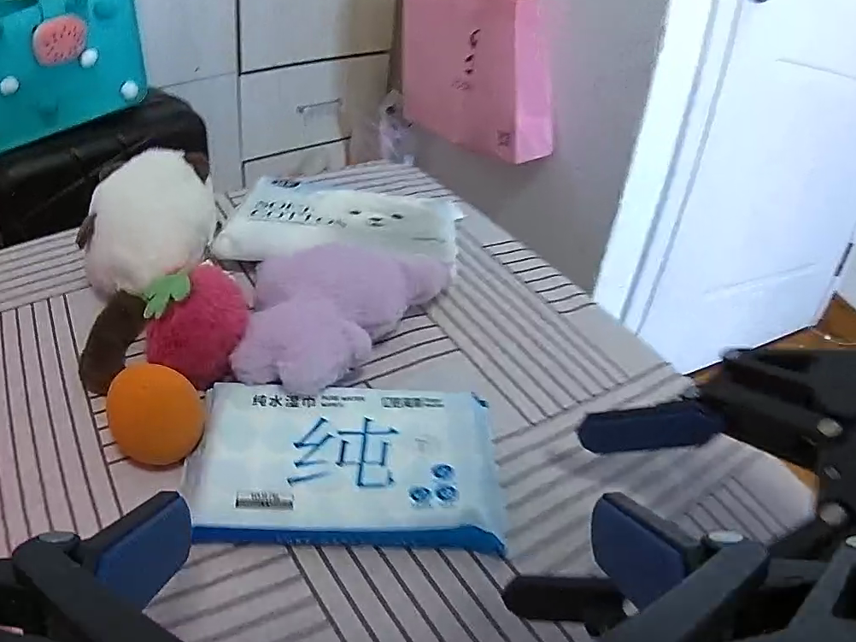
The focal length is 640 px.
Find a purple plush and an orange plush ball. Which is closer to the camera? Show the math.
Purple plush: pixel (326, 303), depth ≈ 28.9 cm
Orange plush ball: pixel (155, 415), depth ≈ 23.8 cm
Compare the depths: 23.8 < 28.9
Closer: orange plush ball
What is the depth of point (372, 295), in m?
0.302
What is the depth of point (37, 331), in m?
0.310
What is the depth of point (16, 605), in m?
0.079
